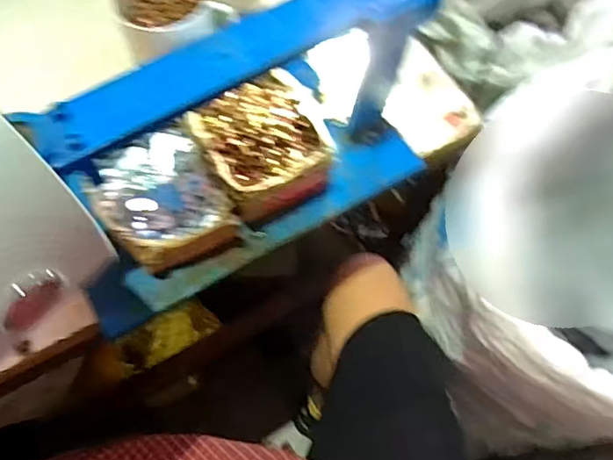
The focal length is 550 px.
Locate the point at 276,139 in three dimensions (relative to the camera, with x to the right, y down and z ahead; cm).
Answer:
(-3.0, -8.7, 52.5)

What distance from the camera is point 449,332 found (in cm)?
64.7

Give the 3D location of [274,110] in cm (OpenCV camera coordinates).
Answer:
(-3.2, -11.7, 53.7)

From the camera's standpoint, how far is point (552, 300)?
23.38 inches

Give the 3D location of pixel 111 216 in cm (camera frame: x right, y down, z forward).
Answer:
(-18.3, -1.3, 50.1)

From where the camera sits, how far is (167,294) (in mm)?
510

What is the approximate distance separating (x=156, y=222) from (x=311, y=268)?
825mm

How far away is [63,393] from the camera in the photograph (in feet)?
3.09

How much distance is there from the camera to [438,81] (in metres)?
0.63

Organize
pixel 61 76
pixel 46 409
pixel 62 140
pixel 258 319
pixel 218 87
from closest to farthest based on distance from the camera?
pixel 62 140 → pixel 218 87 → pixel 61 76 → pixel 46 409 → pixel 258 319

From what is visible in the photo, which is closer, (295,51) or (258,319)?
(295,51)

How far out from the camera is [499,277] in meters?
0.55

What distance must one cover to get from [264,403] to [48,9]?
80.9 cm

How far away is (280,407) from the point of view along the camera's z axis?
3.690 feet

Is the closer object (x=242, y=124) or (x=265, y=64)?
(x=265, y=64)

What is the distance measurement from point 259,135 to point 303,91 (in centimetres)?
6.2

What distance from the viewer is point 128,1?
2.007 ft

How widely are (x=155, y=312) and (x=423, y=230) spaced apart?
0.37 metres

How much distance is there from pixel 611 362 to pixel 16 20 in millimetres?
762

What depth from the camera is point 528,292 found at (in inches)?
22.61

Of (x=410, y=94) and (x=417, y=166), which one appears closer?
(x=417, y=166)

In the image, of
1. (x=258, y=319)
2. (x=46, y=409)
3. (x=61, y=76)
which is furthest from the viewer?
(x=258, y=319)

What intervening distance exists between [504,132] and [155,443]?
0.52 metres
